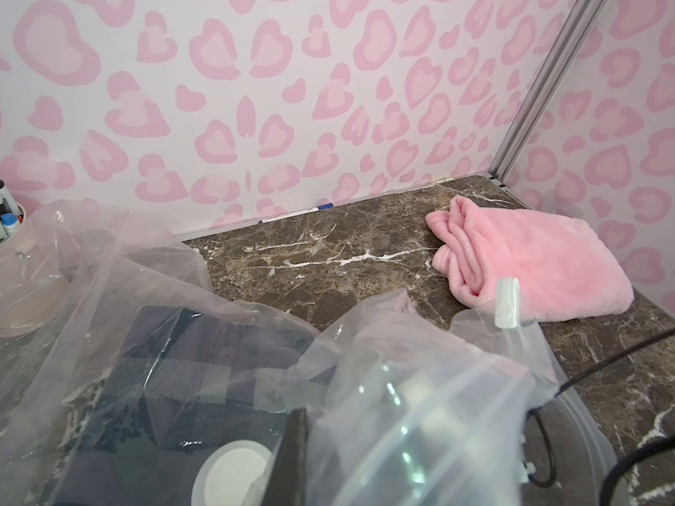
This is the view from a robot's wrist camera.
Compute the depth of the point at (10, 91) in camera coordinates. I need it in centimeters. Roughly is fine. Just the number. 30
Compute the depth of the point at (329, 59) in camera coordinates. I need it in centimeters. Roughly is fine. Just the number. 45
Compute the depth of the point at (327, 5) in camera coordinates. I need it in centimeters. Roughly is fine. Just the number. 41
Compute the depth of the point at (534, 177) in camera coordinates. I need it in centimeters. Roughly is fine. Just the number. 76
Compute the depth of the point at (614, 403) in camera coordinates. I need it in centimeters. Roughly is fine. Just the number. 42
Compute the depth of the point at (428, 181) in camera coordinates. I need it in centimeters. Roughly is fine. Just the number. 73
